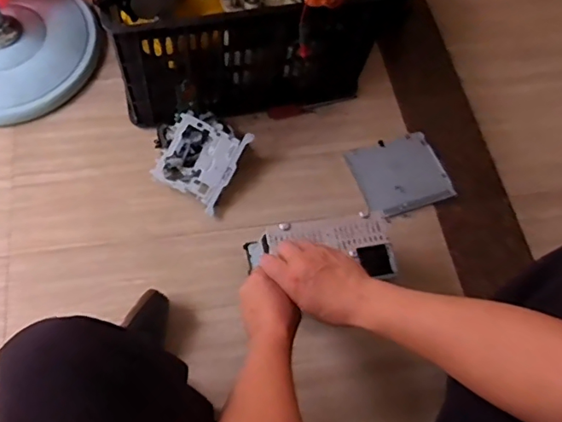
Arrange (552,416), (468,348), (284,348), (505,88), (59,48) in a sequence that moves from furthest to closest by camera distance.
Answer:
1. (505,88)
2. (59,48)
3. (284,348)
4. (468,348)
5. (552,416)

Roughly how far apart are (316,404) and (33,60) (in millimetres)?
869

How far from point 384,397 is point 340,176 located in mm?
413

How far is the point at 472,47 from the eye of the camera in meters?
1.208

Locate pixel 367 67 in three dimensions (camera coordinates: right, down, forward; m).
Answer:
(0.184, -0.313, 1.140)

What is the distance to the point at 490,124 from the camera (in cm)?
113.6

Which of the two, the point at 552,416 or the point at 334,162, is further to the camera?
the point at 334,162

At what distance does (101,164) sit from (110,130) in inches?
3.05

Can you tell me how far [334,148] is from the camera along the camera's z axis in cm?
106.5

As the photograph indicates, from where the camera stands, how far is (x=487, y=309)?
497 millimetres

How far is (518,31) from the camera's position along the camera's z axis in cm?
122.5

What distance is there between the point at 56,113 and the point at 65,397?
77.3cm

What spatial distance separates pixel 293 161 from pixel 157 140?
0.275 m

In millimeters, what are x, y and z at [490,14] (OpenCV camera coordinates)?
(483, -458, 1248)

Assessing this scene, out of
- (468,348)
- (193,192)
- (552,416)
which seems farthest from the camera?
(193,192)

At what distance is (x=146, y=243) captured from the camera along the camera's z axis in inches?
36.44

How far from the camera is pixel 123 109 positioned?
1.030m

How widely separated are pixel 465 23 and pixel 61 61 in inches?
36.48

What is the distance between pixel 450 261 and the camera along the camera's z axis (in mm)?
999

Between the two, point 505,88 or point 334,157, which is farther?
point 505,88

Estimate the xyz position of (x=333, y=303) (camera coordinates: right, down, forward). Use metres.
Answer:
(0.055, 0.099, 0.569)

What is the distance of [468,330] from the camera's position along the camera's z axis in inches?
19.28

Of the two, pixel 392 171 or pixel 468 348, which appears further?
pixel 392 171
